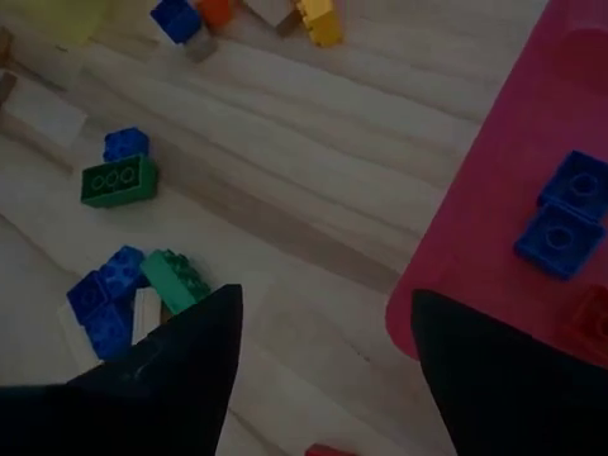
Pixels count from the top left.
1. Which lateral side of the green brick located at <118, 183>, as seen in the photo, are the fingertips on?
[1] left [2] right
2
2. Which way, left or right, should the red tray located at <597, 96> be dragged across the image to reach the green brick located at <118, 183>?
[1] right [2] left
2
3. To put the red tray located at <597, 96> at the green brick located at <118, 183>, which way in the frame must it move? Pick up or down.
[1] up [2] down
2
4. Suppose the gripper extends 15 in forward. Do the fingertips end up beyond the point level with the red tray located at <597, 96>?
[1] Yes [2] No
1
